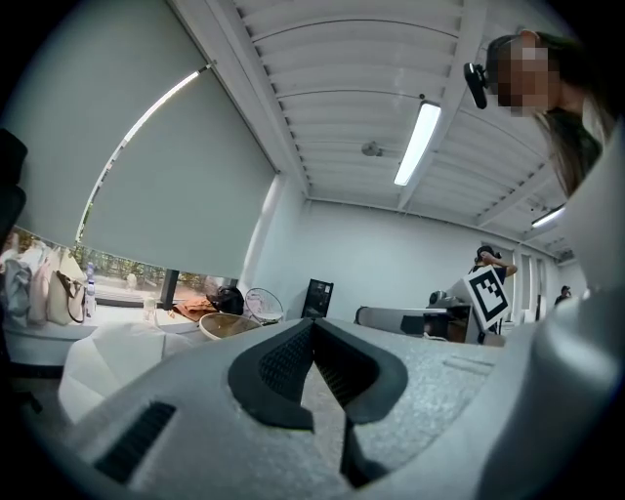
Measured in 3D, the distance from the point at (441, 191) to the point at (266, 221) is 3.11 m.
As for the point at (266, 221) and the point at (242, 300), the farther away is the point at (266, 221).
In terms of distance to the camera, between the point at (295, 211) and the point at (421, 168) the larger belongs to the point at (295, 211).
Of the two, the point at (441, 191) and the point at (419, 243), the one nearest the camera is the point at (441, 191).
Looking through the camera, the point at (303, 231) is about 3.10 m away.
